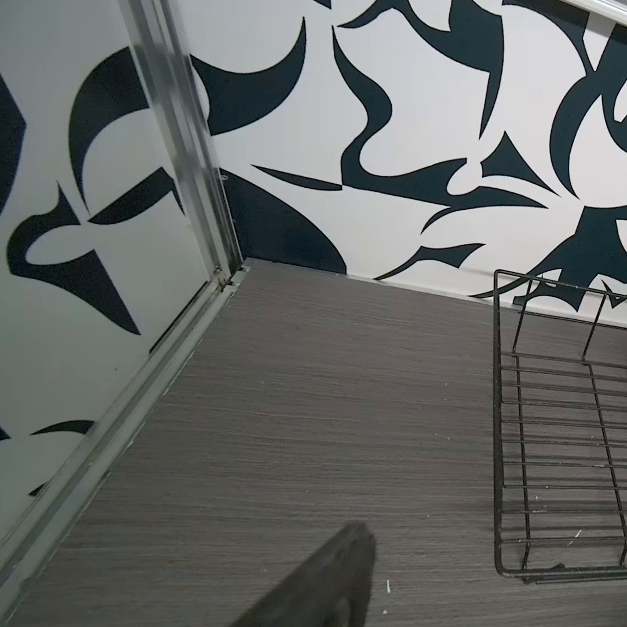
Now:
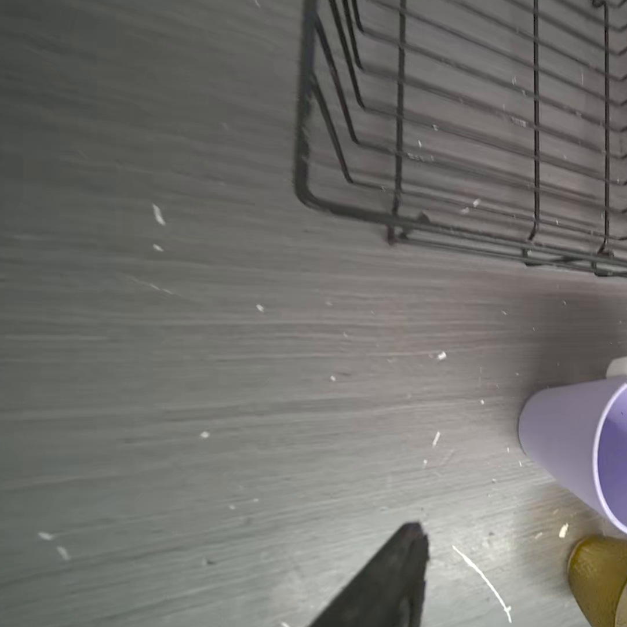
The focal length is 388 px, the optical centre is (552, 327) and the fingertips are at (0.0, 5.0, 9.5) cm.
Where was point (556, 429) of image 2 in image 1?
out of view
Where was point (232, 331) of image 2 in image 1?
out of view
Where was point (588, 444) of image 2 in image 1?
out of view
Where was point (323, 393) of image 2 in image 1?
out of view
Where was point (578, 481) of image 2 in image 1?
out of view
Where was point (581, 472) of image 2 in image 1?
out of view
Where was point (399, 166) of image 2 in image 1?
[527, 519]
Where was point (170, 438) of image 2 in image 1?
out of view
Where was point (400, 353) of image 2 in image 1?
out of view
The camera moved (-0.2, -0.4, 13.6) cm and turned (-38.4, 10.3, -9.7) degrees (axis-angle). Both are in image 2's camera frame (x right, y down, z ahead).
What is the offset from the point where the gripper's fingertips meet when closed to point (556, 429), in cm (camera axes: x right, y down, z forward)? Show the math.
Match in image 1: out of view, so can't triangulate
Estimated depth ~ 25.5 cm
Right of the camera ~ 0.2 cm
Down from the camera ~ 6.3 cm
From the fingertips = (right, down, depth) - fingertips = (0.2, 6.3, 25.5) - (0.0, 5.0, 9.5) = (0.2, 1.3, 16.0) cm
Between the fingers? no
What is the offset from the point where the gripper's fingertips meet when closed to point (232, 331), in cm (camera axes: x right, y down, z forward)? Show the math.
Match in image 1: out of view, so can't triangulate
Estimated depth ~ 21.9 cm
Right of the camera = (x - centre x) * depth / focal length = (232 - 552) * 21.9 / 388 = -18.1 cm
Down from the camera = (y - centre y) * depth / focal length = (331 - 327) * 21.9 / 388 = 0.2 cm
From the fingertips = (right, down, depth) - fingertips = (-18.1, 0.2, 21.9) - (0.0, 5.0, 9.5) = (-18.1, -4.8, 12.4) cm
Between the fingers? no
